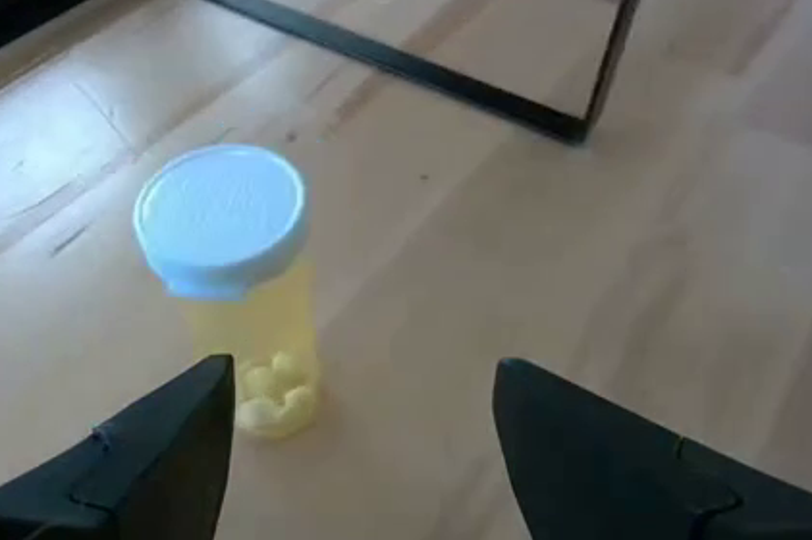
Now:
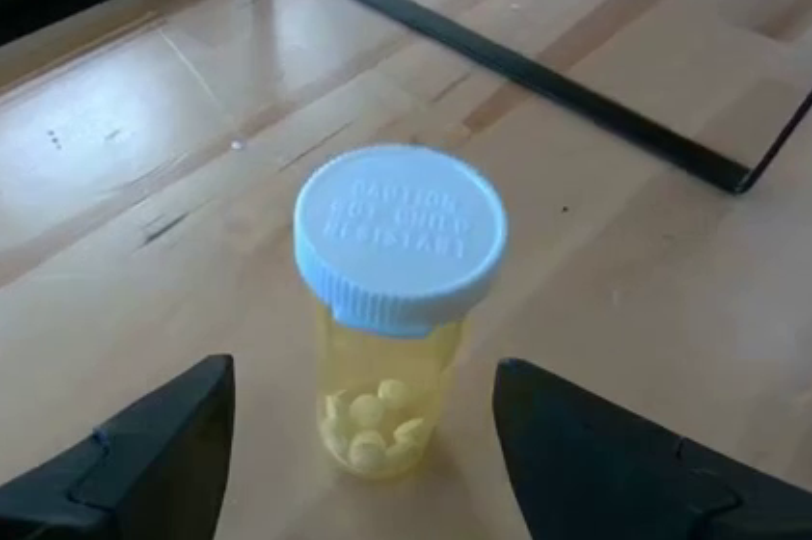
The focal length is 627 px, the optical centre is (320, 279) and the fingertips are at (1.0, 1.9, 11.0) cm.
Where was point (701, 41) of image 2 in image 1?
[548, 12]
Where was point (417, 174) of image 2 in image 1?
[233, 167]
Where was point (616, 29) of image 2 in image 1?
[473, 11]
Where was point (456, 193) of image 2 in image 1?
[264, 177]
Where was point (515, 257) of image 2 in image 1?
[382, 223]
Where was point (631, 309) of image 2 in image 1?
[482, 257]
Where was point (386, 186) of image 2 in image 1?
[209, 180]
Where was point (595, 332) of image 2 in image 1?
[451, 280]
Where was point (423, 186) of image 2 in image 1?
[238, 175]
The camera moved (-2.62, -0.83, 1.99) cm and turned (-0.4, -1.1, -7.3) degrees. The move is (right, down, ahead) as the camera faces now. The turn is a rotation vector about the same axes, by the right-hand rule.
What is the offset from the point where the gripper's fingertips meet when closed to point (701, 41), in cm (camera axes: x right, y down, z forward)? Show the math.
Match in image 1: (548, 12)
Lens distortion: small
Without the rotation = (548, 12) rotated by (0.4, 1.1, 7.3) degrees = (595, 37)
Disparity in x = 595 − 701 = -106 px
Pixels from centre = 595 − 320 = 275 px
Depth = (focal length × move right − pixels from centre × move ahead) / disparity = (627 × (-2.62) − 275 × 1.99) / (-106) = (-1642.74 − 547.25) / (-106) = -2189.99 / (-106) = 20.7 cm
Right of the camera ≈ 12.7 cm
Down from the camera ≈ -8.0 cm
Offset = (right, down, depth) − fingertips = (12.7, -8.0, 20.7) − (1.0, 1.9, 11.0) = (11.7, -9.9, 9.7) cm
Between the fingers? no
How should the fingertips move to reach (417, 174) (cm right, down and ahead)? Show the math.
Match in image 1: (233, 167)
Lens distortion: small
Without the rotation = (233, 167) rotated by (0.4, 1.1, 7.3) degrees = (260, 153)
Disparity in x = 260 − 417 = -157 px
Pixels from centre = 260 − 320 = -60 px
Depth = (focal length × move right − pixels from centre × move ahead) / disparity = (627 × (-2.62) − (-60) × 1.99) / (-157) = (-1642.74 − (-119.4)) / (-157) = -1523.34 / (-157) = 9.7 cm
Right of the camera = (x − centre x) × depth / focal length = (417 − 320) × 9.7 / 627 = 1.5 cm
Down from the camera = (y − centre y) × depth / focal length = (174 − 279) × 9.7 / 627 = -1.6 cm
Offset = (right, down, depth) − fingertips = (1.5, -1.6, 9.7) − (1.0, 1.9, 11.0) = (0.5, -3.5, -1.3) cm
Between the fingers? no
